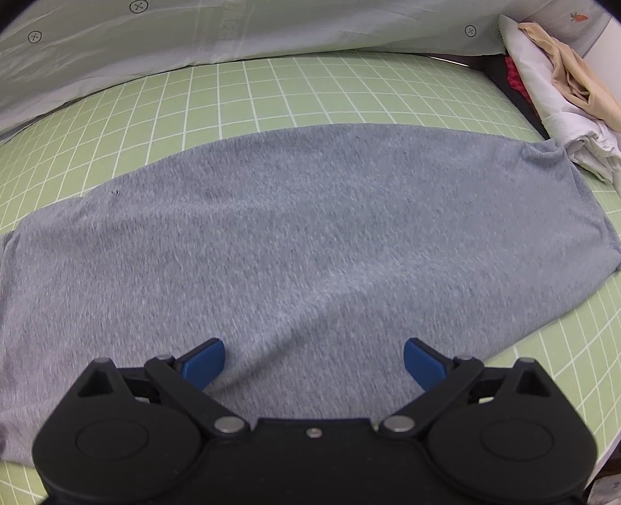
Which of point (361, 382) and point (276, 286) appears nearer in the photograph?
point (361, 382)

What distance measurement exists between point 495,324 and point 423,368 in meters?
0.118

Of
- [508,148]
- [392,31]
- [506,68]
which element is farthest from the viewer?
[506,68]

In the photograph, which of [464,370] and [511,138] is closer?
[464,370]

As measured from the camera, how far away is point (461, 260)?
209mm

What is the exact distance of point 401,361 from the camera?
0.170 metres

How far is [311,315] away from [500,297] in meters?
0.149

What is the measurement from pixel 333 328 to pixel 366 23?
448 mm

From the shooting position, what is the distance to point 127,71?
0.991 feet

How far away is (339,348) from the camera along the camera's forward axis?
0.565ft

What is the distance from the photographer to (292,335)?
17.2 cm

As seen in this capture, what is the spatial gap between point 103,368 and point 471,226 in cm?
27.0

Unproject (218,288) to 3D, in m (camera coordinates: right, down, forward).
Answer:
(-0.064, 0.013, 0.181)

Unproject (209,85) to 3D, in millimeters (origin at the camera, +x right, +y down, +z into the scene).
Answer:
(-142, -243, 307)

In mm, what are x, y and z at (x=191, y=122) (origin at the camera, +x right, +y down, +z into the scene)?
(-138, -161, 267)

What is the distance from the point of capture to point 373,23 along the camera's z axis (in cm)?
32.3

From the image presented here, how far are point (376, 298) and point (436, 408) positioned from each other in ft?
0.417

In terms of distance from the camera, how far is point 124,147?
0.245 meters

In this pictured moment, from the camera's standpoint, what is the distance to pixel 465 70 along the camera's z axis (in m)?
0.449

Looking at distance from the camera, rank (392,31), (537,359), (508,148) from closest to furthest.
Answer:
(537,359)
(508,148)
(392,31)

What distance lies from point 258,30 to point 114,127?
25.2 cm

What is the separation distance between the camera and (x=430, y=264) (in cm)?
20.3

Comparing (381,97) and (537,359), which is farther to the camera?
(381,97)
